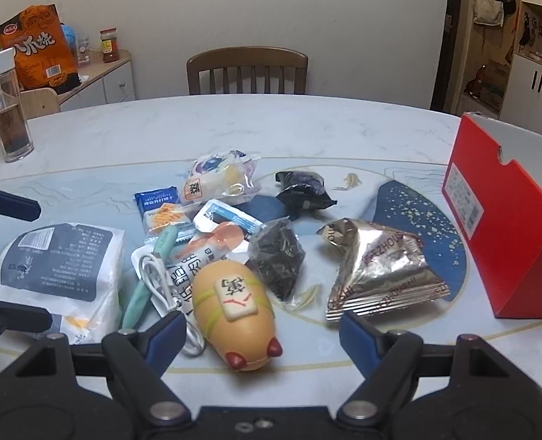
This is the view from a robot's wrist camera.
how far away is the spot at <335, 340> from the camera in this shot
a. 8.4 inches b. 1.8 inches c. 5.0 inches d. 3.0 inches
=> a.
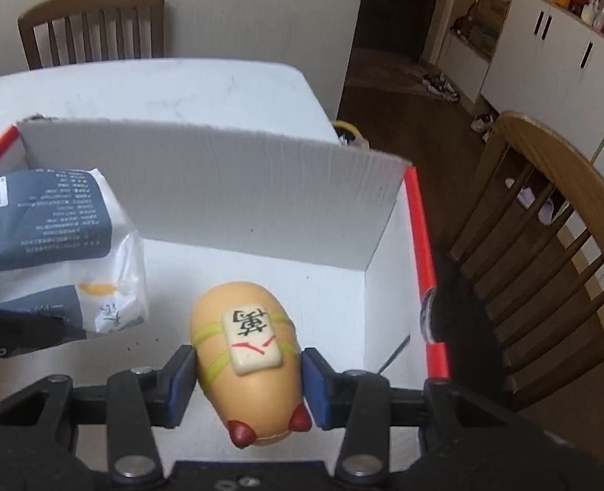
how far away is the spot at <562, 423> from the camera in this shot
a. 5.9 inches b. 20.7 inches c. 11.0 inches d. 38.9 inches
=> d.
